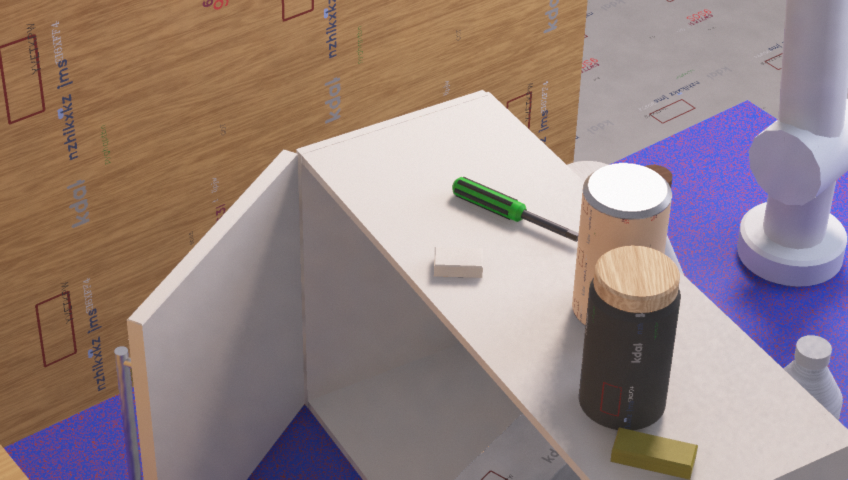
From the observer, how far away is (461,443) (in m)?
1.75

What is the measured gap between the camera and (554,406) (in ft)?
4.50

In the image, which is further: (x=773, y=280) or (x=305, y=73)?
(x=305, y=73)

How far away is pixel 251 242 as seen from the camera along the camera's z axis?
5.171ft

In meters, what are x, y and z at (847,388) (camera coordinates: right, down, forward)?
(0.416, 0.146, 1.834)

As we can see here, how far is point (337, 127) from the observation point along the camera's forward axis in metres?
2.25

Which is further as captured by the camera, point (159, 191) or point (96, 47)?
point (159, 191)

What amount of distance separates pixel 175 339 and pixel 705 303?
16.63 inches

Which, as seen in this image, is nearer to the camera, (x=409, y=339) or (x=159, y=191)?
(x=409, y=339)

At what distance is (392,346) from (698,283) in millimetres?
354

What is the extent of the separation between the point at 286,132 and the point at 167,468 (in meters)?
0.72

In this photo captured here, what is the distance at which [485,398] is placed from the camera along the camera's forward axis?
1.80 m

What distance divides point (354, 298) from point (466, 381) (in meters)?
0.15

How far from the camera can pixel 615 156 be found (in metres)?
3.44

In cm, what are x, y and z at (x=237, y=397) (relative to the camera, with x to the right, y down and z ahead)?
(-16.4, 13.9, 164.4)

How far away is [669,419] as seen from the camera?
136.3cm

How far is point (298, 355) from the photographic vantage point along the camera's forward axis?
174.8 centimetres
